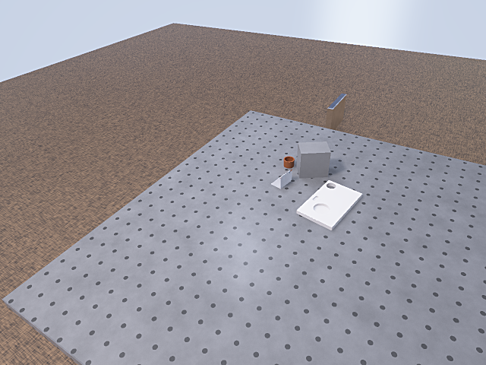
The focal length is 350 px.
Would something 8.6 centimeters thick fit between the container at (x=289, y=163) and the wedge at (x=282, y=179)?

No.

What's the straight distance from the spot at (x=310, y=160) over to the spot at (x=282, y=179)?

About 9.0 centimeters.

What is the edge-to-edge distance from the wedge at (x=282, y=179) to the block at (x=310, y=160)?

About 2.4 centimeters.

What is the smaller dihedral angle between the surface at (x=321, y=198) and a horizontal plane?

About 1°.

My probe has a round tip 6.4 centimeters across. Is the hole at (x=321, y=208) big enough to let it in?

No.

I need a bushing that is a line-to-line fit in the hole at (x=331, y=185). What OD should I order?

About 2.5 centimeters.

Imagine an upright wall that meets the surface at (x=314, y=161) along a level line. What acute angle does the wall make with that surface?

About 0°.

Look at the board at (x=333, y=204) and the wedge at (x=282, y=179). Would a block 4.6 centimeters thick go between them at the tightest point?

Yes.

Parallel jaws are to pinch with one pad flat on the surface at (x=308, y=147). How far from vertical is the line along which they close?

About 0°.

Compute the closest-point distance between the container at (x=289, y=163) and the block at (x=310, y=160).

About 0.7 centimeters.

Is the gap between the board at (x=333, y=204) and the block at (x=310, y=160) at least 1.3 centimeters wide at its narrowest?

Yes.

